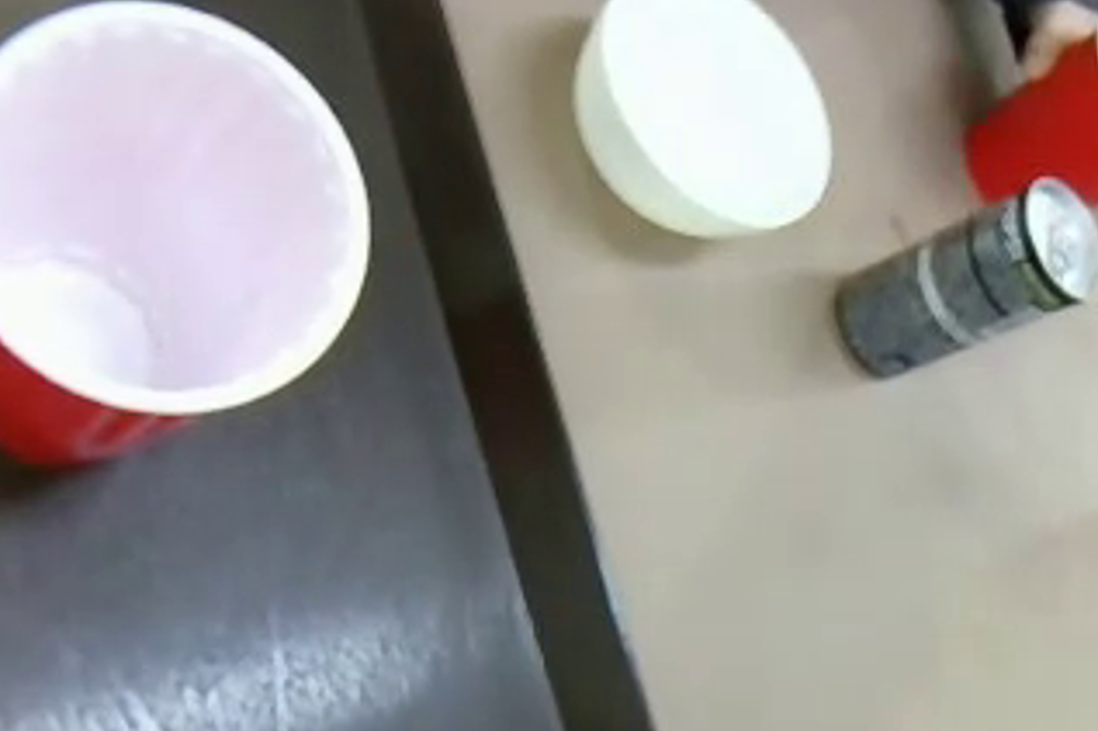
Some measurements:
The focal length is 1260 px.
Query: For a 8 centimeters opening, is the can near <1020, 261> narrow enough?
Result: Yes.
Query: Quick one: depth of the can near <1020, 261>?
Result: 0.492 meters.
